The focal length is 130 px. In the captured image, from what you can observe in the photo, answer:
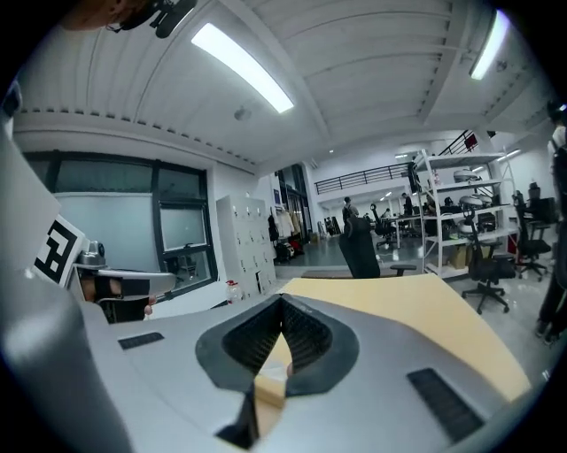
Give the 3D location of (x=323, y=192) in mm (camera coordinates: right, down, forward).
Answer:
(1651, -1519, 5223)

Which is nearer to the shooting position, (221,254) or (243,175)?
(221,254)

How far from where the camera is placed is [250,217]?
2272 mm

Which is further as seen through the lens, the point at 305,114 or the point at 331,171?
the point at 331,171

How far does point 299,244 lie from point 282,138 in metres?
2.85

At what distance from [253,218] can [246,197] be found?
1.240 ft

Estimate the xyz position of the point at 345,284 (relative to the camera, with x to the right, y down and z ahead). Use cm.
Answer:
(39.1, 34.5, 77.3)

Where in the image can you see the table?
(415, 310)

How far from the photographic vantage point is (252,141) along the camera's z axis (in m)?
2.13

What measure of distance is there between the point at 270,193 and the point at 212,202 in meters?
1.80

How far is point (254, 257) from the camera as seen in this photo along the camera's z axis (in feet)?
7.39

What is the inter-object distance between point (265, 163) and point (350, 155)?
3.62 m

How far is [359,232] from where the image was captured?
1020 millimetres

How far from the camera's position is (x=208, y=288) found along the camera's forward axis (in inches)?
80.87

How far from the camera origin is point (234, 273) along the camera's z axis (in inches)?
80.48

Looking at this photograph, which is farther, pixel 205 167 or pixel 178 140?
pixel 205 167

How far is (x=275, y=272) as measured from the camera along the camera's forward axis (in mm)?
3055

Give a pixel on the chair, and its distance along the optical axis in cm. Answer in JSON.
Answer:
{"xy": [359, 248], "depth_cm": 102.2}

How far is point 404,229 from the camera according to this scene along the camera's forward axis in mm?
3847
